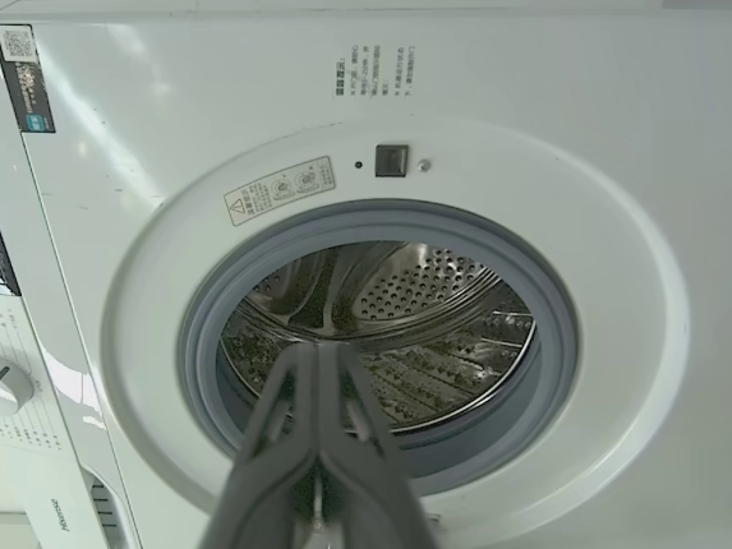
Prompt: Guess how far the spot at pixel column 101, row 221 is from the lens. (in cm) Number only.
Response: 43.6

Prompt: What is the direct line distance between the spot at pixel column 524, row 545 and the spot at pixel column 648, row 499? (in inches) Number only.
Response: 5.2

